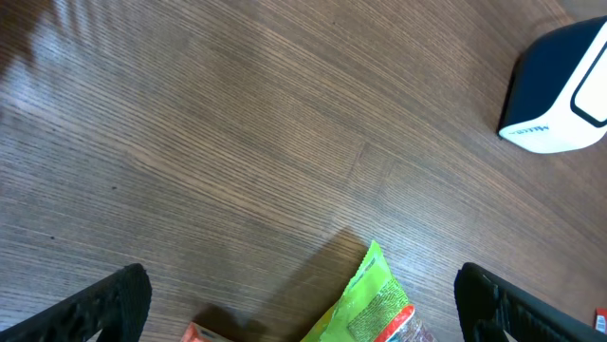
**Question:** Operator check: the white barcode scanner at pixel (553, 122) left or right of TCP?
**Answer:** Right.

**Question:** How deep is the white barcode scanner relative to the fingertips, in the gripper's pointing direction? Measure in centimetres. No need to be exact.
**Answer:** 21 cm.

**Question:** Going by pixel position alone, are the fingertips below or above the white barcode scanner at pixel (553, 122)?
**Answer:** Below.

